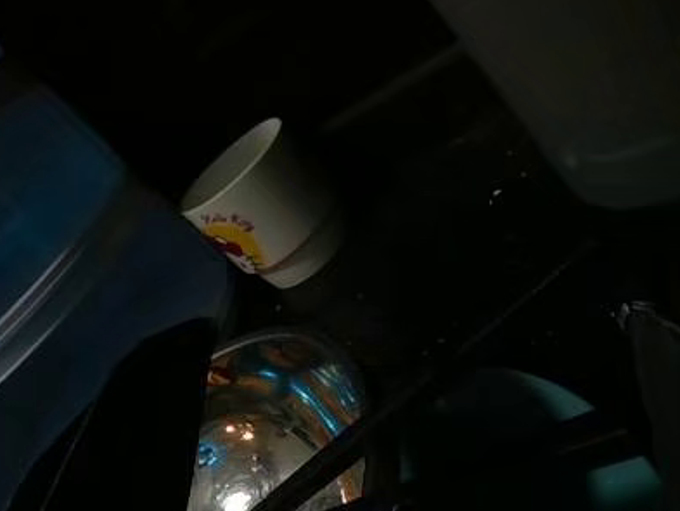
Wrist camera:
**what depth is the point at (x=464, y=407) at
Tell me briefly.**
About 27.7 cm.

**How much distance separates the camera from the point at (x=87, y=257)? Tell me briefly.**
About 41.8 cm.

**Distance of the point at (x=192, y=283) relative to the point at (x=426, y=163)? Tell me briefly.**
I get 16.5 cm.

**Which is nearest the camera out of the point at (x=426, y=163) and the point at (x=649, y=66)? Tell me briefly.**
The point at (x=649, y=66).

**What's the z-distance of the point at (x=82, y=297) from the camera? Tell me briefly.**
The point at (x=82, y=297) sits about 41.4 cm away.

